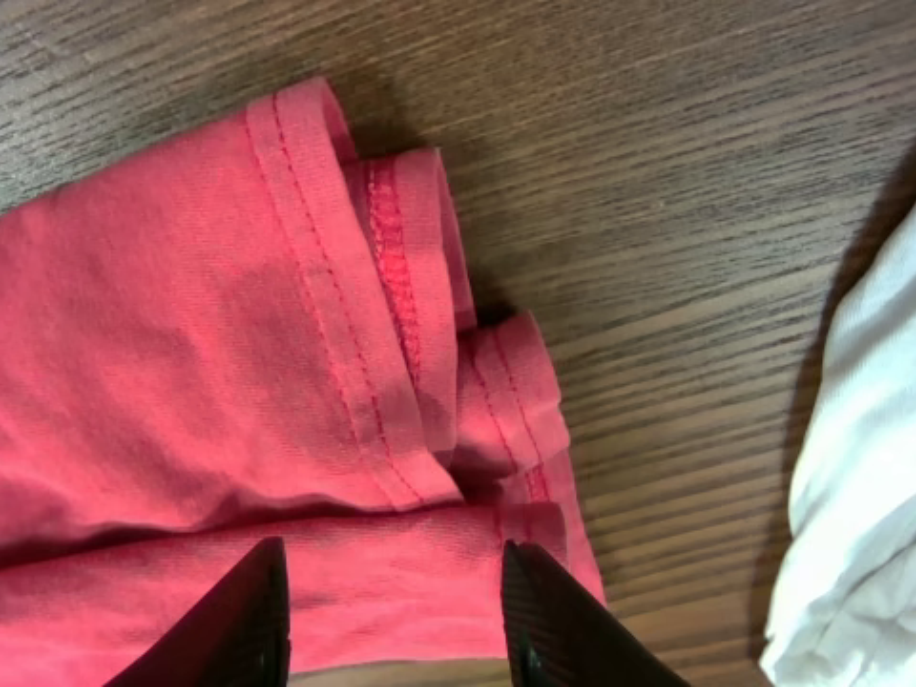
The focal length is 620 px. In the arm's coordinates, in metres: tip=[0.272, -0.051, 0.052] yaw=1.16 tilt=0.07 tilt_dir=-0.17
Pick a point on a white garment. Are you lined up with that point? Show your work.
White garment: pixel (901, 582)
Where the gripper would land: (408, 422)
Offset right in the picture ≈ 0.142 m
Offset up in the picture ≈ -0.067 m
Picture right, in the arm's axes = (cos(yaw), sin(yaw)) = (cos(1.16), sin(1.16)) = (0.399, 0.917)
Picture up, in the arm's axes = (-sin(yaw), cos(yaw)) = (-0.917, 0.399)
Move = offset right * picture right + offset up * picture up = 0.142 * (0.399, 0.917) + (-0.067) * (-0.917, 0.399) = (0.118, 0.103) m
Target = tip + move = (0.272, -0.051) + (0.118, 0.103) = (0.390, 0.052) m
Length of the move = sqrt(0.118^2 + 0.103^2) = 0.157 m
Lined up (within 0.02 m)? 0.157 >= 0.02, so no
